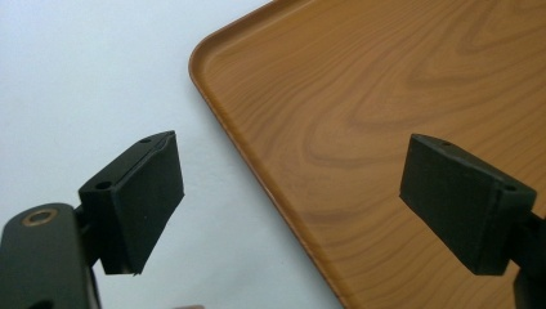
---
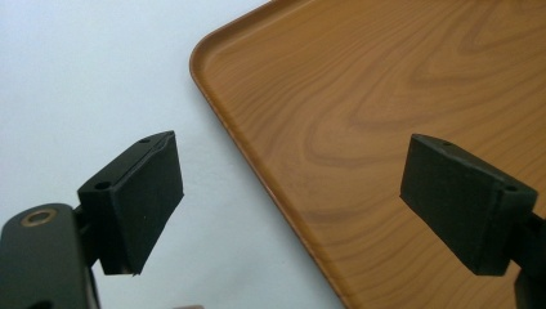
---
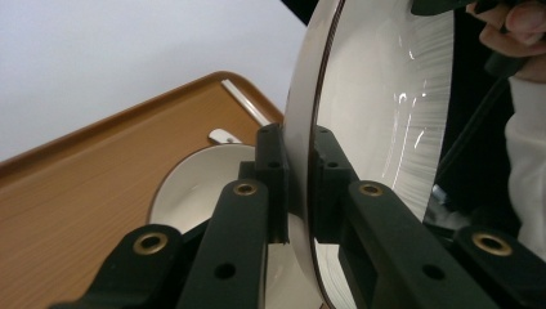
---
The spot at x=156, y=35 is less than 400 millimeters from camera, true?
Yep.
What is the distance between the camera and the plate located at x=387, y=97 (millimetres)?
192
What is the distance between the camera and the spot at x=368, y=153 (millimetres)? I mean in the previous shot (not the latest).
180
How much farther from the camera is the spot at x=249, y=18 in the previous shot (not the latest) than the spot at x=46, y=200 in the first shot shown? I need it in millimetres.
36
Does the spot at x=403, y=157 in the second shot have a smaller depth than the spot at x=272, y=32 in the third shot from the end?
Yep.
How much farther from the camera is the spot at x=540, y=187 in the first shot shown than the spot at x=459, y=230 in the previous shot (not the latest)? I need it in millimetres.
83
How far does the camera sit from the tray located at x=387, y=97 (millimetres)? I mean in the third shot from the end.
196
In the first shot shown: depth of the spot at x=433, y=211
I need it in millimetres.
90
